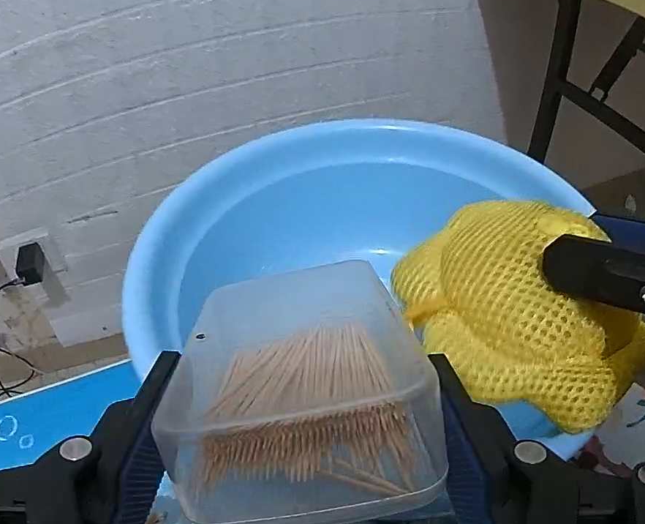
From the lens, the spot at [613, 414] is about 22.9 centimetres away.
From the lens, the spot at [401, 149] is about 30.1 centimetres away.
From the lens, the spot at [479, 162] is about 28.3 centimetres away.
